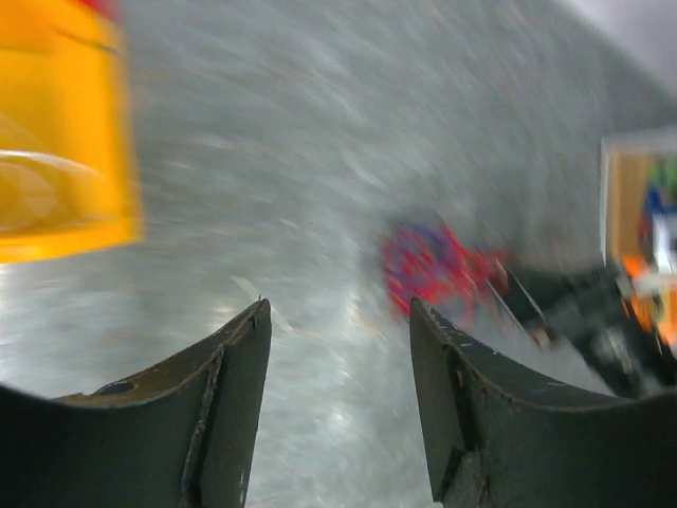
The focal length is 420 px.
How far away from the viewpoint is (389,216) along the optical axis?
0.37 meters

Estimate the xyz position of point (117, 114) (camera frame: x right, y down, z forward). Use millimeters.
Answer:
(-125, -77, 225)

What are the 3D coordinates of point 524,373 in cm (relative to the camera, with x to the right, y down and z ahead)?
(3.6, 2.4, 8.3)

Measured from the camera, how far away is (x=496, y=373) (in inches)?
3.24

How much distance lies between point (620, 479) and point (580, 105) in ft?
2.00

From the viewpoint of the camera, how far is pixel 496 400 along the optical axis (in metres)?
0.07

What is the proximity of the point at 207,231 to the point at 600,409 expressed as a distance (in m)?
0.28

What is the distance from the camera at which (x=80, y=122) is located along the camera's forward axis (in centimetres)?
20.9

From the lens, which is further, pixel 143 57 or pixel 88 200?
pixel 143 57

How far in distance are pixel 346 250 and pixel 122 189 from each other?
7.04 inches

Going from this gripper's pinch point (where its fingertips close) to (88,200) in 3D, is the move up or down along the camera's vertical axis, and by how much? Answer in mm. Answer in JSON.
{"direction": "up", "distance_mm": 48}

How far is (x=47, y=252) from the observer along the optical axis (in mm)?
183

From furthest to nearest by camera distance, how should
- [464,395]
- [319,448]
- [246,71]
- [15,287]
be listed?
[319,448], [246,71], [15,287], [464,395]

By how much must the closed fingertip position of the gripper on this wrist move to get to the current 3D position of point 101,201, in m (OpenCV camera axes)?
(-0.125, -0.047, 0.066)

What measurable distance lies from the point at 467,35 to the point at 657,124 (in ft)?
1.51

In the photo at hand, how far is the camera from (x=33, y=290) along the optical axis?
23.5 cm

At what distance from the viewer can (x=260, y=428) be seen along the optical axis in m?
0.32

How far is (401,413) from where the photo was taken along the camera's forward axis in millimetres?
396

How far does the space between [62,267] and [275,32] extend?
216 millimetres

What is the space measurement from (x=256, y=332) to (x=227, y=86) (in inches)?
8.87

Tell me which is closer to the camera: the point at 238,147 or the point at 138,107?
the point at 138,107

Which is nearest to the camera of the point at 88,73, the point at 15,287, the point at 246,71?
the point at 88,73

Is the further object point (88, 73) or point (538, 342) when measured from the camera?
point (538, 342)

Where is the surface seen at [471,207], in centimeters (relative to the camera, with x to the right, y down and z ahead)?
(13.2, -4.9, 43.3)

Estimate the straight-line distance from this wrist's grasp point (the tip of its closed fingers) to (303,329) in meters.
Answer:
0.19

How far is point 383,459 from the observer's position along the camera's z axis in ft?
1.27

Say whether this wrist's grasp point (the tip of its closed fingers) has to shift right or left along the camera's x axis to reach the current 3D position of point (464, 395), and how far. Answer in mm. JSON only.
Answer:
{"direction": "right", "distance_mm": 26}
